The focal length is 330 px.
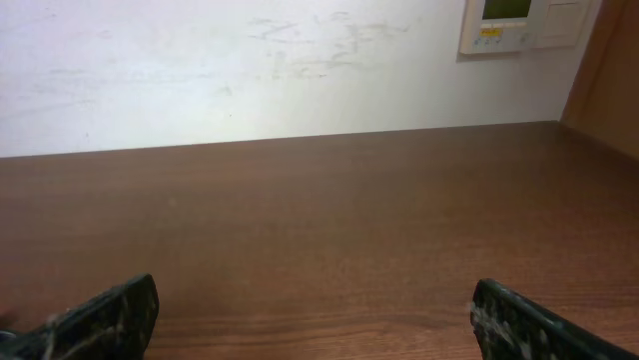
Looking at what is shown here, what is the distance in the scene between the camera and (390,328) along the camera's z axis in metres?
0.273

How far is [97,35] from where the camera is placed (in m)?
0.513

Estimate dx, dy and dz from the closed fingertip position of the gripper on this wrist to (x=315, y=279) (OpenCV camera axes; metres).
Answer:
(-0.001, 0.065, 0.228)

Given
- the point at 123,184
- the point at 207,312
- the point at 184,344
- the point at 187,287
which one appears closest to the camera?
the point at 184,344

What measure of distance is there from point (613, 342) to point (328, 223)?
0.273m

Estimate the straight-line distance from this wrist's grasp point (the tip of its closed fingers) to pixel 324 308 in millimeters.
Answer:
214

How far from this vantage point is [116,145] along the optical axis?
23.83 inches

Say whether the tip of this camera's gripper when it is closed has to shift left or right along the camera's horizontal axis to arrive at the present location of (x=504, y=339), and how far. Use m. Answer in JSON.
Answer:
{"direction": "right", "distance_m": 0.047}

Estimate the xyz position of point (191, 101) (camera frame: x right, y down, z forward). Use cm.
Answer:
(-22.4, -13.8, 57.8)

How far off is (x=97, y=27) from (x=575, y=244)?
0.721 m

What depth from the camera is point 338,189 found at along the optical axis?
46.5 cm

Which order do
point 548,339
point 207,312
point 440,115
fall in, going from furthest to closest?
point 440,115 → point 207,312 → point 548,339

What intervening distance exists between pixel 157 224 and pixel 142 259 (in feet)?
0.209

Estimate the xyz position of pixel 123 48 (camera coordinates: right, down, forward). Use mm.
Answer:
(-316, -212, 525)

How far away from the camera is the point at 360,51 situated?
1.849 feet

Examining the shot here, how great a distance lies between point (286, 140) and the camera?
620 mm

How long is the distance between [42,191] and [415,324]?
0.553 meters

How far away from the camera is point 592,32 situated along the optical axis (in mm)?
579

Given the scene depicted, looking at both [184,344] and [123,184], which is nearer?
[184,344]

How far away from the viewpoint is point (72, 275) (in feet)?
1.102

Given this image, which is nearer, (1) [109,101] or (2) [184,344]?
(2) [184,344]

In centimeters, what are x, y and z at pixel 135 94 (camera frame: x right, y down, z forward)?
(-31.7, -14.7, 56.3)

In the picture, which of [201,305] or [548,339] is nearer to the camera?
[548,339]

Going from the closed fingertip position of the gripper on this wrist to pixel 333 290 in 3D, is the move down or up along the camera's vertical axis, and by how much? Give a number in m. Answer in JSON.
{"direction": "down", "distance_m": 0.072}

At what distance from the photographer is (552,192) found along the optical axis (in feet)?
1.448

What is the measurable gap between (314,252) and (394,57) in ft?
1.292

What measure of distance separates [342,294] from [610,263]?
0.909 ft
